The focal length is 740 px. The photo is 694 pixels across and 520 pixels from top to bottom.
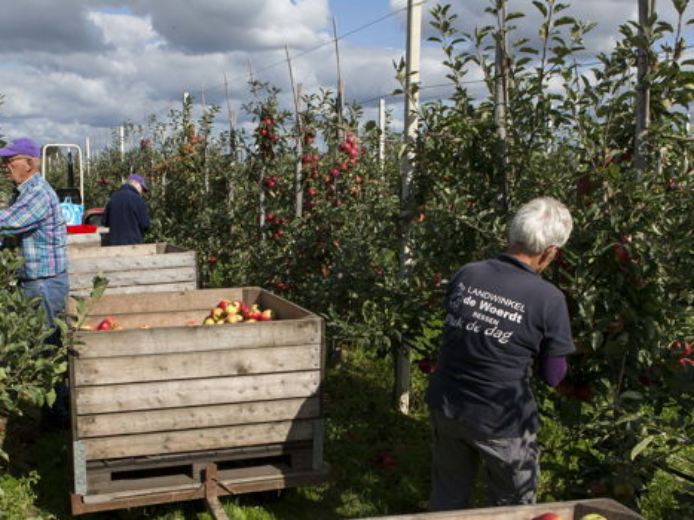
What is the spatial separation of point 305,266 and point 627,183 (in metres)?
3.83

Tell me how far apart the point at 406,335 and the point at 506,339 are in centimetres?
193

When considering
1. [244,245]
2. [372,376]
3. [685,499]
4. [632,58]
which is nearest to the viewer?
[685,499]

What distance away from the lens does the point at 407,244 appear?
4547 mm

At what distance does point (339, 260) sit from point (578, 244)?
8.19 ft

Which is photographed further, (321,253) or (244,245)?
(244,245)

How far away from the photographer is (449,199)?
3.57 metres

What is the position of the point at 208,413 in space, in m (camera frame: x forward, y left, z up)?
(3.47, 0.66, -0.73)

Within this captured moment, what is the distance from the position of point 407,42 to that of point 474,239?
2.03m

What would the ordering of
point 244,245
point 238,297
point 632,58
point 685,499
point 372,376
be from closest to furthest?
1. point 685,499
2. point 632,58
3. point 238,297
4. point 372,376
5. point 244,245

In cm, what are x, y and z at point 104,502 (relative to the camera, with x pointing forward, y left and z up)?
(327, 110, -111)

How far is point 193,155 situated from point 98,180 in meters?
11.9

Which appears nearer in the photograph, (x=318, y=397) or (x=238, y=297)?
(x=318, y=397)

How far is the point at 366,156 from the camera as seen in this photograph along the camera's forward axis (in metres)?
8.88

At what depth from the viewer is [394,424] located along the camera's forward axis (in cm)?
522

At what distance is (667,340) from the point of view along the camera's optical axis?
119 inches

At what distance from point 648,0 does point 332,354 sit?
4.07m

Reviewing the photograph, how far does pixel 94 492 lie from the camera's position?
3.32 m

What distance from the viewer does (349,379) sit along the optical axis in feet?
19.9

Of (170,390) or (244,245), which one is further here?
(244,245)

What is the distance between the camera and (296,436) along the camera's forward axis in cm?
367

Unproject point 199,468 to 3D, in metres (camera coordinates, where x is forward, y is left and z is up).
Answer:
(3.51, 0.71, -1.00)

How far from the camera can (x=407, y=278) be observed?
4.36 metres
